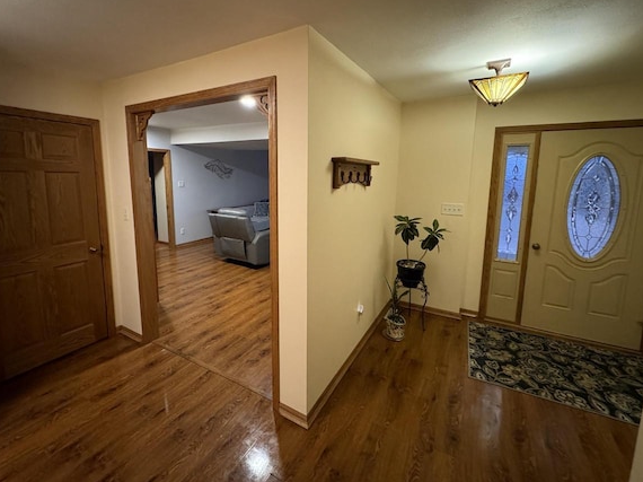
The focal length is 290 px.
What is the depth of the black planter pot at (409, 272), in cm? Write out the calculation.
Edge pixels: (396, 265), (425, 265)
Physical size: about 29.3 cm
Apparent size = 425 - 396 = 29 px
Distance = focal length * physical size / apparent size = 290 * 29.3 / 29 = 293.0 cm
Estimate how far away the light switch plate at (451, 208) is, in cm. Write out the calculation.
Edge pixels: (440, 209), (463, 210)
Physical size: about 24.0 cm
Apparent size = sqrt((463 - 440)^2 + (210 - 209)^2) = 23 px
Distance = focal length * physical size / apparent size = 290 * 24.0 / 23 = 302.6 cm
